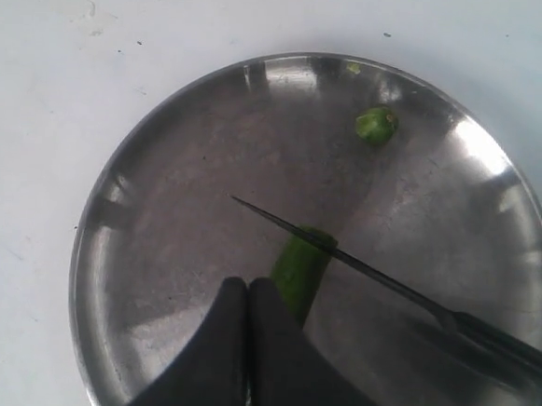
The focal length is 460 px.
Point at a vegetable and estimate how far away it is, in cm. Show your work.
Pixel: (377, 124)
Edges: (360, 137), (393, 114)
Apparent span = sqrt((393 - 360)^2 + (137 - 114)^2) = 40 px
True span ≈ 2.3 cm
Distance from the camera = focal length * true span / apparent span = 460 * 2.3 / 40 = 26.4 cm
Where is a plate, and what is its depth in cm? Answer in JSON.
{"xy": [433, 206], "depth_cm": 26.7}
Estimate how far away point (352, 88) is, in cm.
28.4
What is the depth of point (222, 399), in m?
0.067
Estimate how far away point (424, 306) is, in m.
0.251
